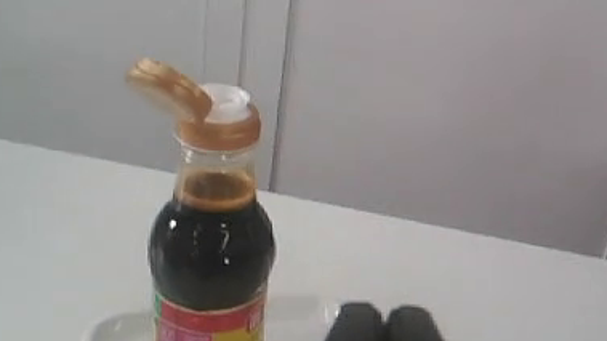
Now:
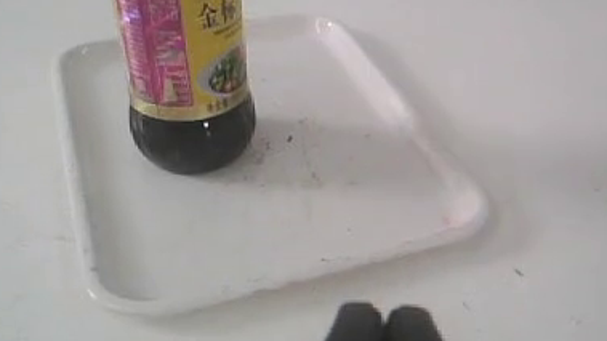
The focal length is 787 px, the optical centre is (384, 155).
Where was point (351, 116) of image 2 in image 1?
out of view
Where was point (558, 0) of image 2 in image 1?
[547, 293]
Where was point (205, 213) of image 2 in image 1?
out of view
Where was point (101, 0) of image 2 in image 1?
[135, 255]
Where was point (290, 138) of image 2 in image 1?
out of view
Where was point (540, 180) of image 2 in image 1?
out of view
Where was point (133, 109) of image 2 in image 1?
out of view
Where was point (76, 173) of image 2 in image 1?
out of view
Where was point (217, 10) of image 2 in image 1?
out of view
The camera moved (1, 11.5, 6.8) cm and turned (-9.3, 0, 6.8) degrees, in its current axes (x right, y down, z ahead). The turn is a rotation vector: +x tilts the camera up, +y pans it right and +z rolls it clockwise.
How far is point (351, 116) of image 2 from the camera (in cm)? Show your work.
Match in image 1: out of view, so can't triangulate
Depth: about 47.6 cm
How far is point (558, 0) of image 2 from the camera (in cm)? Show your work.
Match in image 1: (547, 293)
Lens distortion: small
With the camera's turn undone = (547, 293) rotated by (9.3, 0, -6.8) degrees = (552, 144)
Parallax in y = 144 - 0 = 144 px
Pixels from centre = 144 - 155 = -11 px
Depth = (focal length * move down - pixels from centre * move ahead) / parallax = (787 * 11.5 - (-11) * 6.8) / 144 = (9050.5 - (-74.8)) / 144 = 9125.3 / 144 = 63.4 cm
